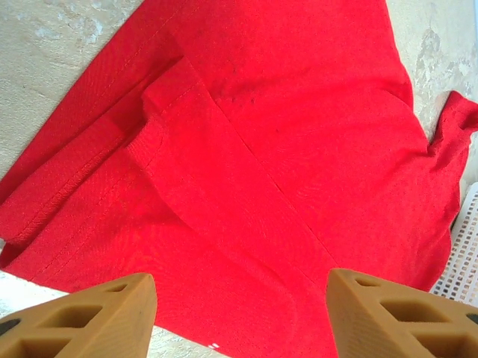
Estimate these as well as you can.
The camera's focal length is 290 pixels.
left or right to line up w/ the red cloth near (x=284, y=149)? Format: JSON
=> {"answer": "right"}
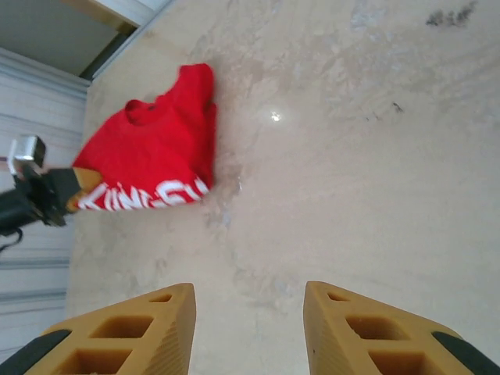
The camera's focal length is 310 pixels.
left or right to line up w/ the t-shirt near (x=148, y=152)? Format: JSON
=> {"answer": "left"}
